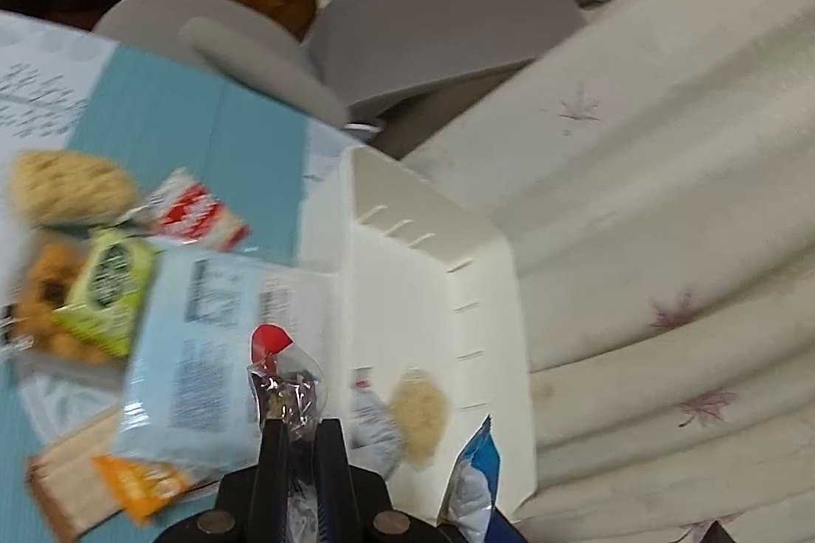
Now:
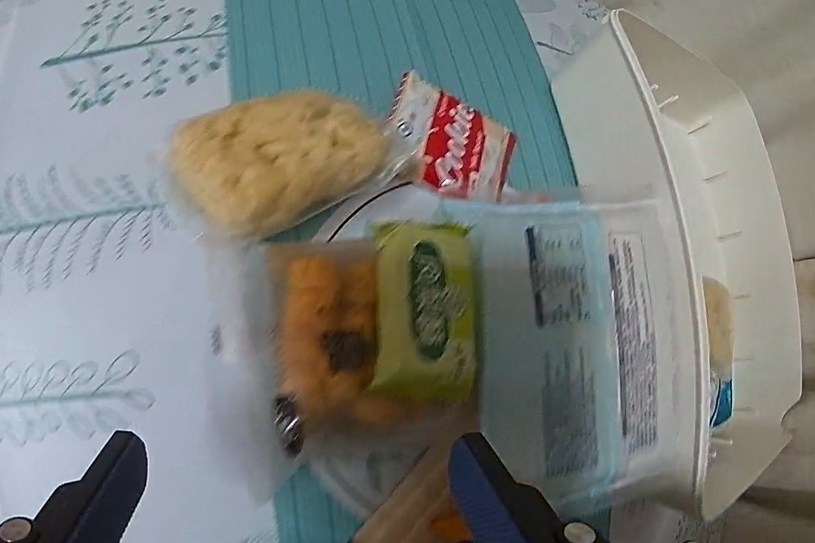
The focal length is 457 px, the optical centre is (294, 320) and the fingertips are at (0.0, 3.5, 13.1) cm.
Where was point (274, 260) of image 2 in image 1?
[39, 238]
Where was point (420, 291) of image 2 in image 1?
[106, 268]
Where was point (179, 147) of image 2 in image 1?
[15, 162]
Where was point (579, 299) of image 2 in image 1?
[230, 313]
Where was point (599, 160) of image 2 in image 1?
[311, 253]
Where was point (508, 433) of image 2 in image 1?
[146, 385]
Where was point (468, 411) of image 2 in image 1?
[123, 362]
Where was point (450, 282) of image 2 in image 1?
[131, 272]
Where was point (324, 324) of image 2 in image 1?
[49, 276]
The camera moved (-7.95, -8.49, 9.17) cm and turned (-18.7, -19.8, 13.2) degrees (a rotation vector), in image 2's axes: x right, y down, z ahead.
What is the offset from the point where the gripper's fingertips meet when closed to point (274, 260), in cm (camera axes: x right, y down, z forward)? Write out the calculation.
Match in image 1: (39, 238)
Lens distortion: noticeable, but triangulation still works here
With the camera's turn undone = (39, 238) rotated by (18.7, 19.8, -13.2) degrees = (177, 135)
Shift in y = 135 - 260 = -125 px
Pixels from centre = 135 - 320 = -185 px
Depth = (focal length * move down - pixels from centre * move ahead) / shift = (457 * (-8.49) - (-185) * 9.17) / (-125) = (-3879.93 - (-1696.45)) / (-125) = -2183.48 / (-125) = 17.5 cm
Right of the camera = (x - centre x) * depth / focal length = (274 - 294) * 17.5 / 457 = -0.8 cm
Down from the camera = (y - centre y) * depth / focal length = (260 - 320) * 17.5 / 457 = -2.3 cm
From the fingertips = (right, down, depth) - fingertips = (-0.8, -2.3, 17.5) - (0.0, 3.5, 13.1) = (-0.8, -5.8, 4.4) cm
If I closed now, would that point be between the fingertips? no
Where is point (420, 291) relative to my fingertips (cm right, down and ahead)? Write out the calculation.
Match in image 1: (106, 268)
Lens distortion: too large to triangulate
Depth by eye: about 15.7 cm
Right of the camera: about 4.5 cm
Down from the camera: about -1.0 cm
From the fingertips = (right, down, depth) - fingertips = (4.5, -1.0, 15.7) - (0.0, 3.5, 13.1) = (4.5, -4.5, 2.6) cm
If I closed now, would that point be between the fingertips? no
